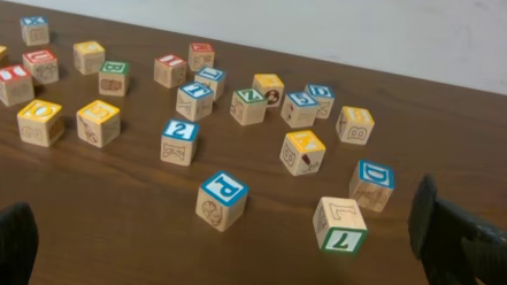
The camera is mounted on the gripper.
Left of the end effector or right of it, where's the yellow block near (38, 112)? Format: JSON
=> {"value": "left"}
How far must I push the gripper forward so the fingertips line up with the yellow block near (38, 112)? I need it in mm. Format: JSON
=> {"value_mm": 237}
